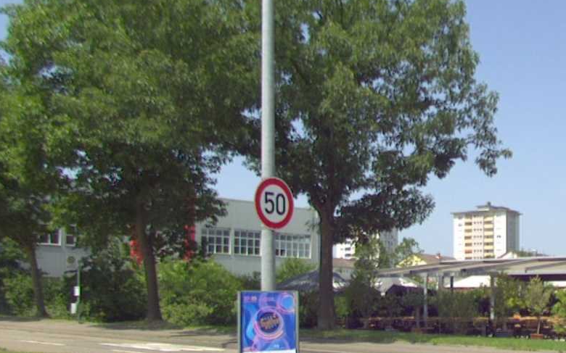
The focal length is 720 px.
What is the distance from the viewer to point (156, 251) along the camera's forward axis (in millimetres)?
35972

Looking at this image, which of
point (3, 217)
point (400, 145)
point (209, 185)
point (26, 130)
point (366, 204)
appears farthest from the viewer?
point (3, 217)

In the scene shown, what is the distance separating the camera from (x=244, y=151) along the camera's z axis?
26177mm

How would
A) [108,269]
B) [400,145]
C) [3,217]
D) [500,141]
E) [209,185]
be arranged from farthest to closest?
[108,269]
[3,217]
[209,185]
[500,141]
[400,145]

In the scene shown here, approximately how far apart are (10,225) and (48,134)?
14.5m

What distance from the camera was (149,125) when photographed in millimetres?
24336

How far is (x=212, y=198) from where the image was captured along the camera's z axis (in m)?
36.9

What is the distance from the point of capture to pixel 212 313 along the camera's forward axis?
1897 inches

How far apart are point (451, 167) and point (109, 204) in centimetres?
1792

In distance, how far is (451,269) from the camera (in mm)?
34599

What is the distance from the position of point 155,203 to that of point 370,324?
11269 millimetres

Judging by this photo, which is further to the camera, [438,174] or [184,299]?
[184,299]

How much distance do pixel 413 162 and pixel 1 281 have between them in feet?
168

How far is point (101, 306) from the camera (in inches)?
1863

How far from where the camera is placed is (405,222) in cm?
2476

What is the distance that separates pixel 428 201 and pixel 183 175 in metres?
11.2

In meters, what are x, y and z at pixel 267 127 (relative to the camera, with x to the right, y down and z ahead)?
(-0.44, -1.64, 26.06)

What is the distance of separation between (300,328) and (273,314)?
25199 millimetres

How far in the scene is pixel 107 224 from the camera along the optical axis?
34853 mm

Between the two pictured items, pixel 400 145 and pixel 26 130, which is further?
pixel 26 130

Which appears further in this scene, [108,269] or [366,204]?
[108,269]

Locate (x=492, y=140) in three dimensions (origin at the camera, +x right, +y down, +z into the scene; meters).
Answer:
(6.85, -1.21, 23.30)

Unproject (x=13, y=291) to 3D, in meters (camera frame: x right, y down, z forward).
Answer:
(-21.11, 9.17, 61.89)
